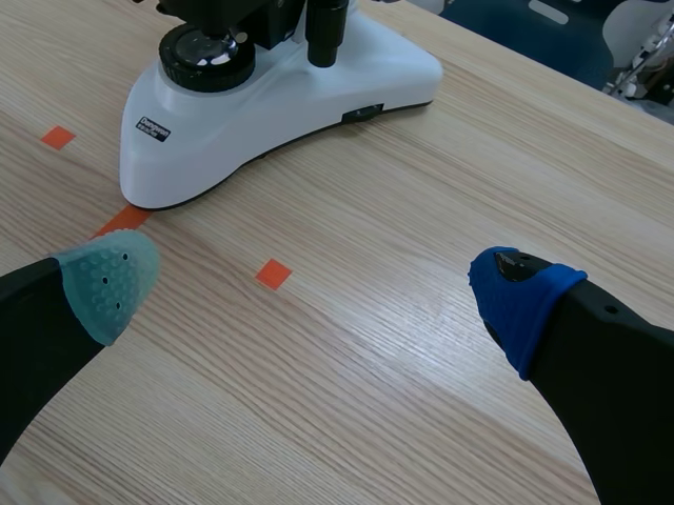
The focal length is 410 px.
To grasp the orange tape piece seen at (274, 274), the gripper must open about 0.019 m.
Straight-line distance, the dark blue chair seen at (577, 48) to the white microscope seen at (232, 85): 1.093 m.
